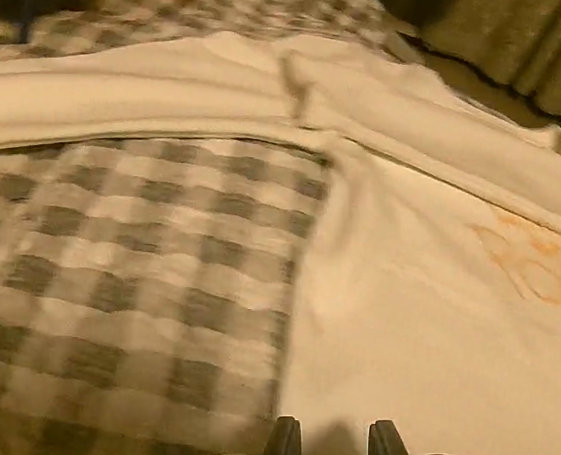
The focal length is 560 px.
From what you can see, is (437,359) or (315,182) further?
(315,182)

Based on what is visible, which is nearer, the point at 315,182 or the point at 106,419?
the point at 106,419

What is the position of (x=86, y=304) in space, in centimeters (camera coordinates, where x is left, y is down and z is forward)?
(7.1, 2.6, 19.3)

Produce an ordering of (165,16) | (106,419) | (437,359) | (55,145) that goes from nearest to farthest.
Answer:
(106,419)
(437,359)
(55,145)
(165,16)

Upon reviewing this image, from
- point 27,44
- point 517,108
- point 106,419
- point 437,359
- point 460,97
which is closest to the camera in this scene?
point 106,419

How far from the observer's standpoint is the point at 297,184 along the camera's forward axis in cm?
28.2

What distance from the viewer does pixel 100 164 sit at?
255 millimetres

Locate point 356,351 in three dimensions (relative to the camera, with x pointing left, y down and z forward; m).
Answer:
(-0.030, 0.049, 0.214)

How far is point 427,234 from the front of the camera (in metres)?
0.291

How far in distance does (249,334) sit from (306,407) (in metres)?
0.035

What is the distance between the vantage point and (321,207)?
0.268 m

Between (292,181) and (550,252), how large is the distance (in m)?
0.181

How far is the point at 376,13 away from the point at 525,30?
140.1cm

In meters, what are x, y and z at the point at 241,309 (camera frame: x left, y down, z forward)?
(0.015, 0.031, 0.211)

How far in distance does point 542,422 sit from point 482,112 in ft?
1.032

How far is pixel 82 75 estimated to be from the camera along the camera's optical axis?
296 mm

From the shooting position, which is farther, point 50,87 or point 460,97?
point 460,97

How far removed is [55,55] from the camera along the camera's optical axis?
1.122 ft

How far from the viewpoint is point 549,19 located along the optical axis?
5.630 feet

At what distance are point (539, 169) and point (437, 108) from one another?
0.098 m

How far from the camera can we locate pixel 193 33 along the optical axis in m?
0.378

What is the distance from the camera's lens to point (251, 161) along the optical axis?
0.284 meters

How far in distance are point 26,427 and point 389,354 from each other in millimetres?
142
